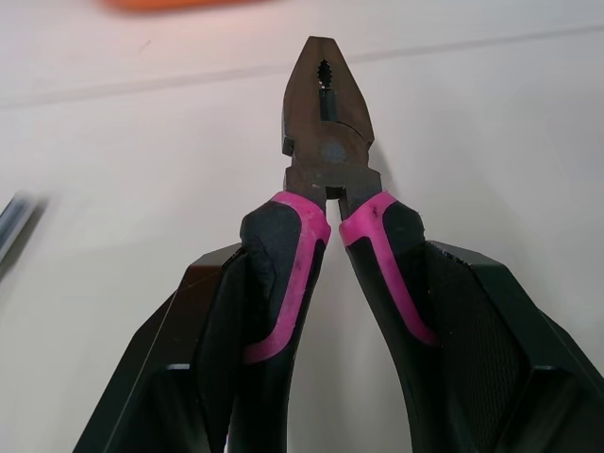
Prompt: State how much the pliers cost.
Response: Can't tell from the photo

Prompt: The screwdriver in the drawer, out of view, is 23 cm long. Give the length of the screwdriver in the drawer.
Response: 23 cm

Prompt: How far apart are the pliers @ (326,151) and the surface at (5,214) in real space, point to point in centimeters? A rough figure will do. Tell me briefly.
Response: Best guess: 14 cm.

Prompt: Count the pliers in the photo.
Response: One

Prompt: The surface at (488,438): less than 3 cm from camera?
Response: No

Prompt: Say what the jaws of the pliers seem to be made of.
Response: They seem to be made of dark metal, probably steel.

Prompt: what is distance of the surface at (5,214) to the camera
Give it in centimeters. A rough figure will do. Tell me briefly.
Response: Approximately 16 cm.

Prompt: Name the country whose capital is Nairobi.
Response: Kenya

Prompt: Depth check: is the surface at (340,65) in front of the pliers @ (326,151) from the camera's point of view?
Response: No

